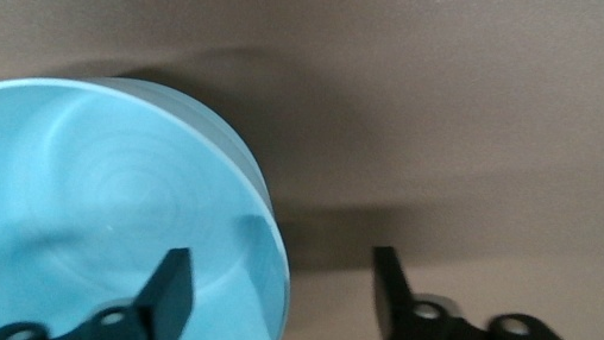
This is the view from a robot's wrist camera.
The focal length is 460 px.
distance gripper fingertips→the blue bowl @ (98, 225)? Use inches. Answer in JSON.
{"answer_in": 3.0}
